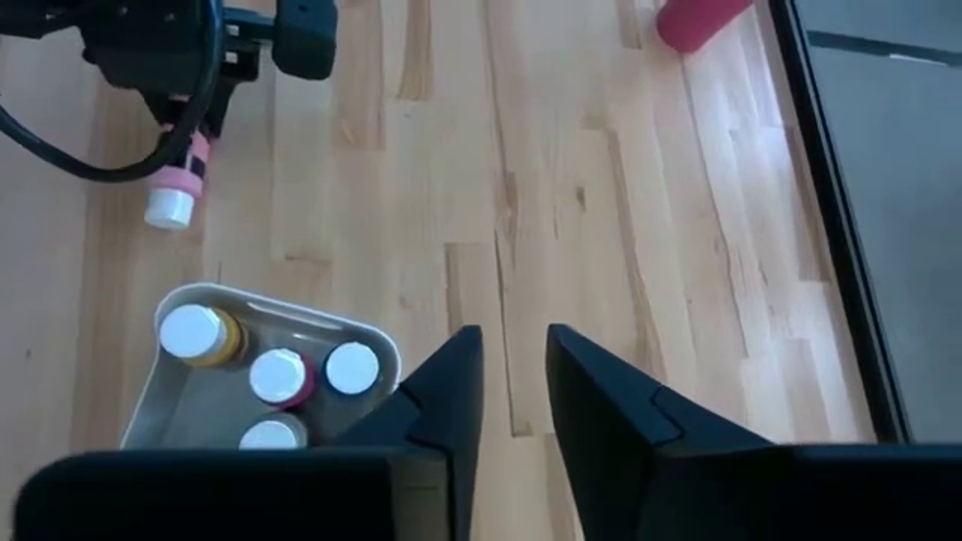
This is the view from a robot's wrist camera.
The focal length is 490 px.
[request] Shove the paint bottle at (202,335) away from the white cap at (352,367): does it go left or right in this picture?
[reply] left
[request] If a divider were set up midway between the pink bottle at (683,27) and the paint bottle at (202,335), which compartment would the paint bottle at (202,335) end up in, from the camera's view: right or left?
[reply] left
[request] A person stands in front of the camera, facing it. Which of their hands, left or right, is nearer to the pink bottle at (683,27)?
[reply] left
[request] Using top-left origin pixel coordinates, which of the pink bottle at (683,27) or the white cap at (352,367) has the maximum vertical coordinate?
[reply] the white cap
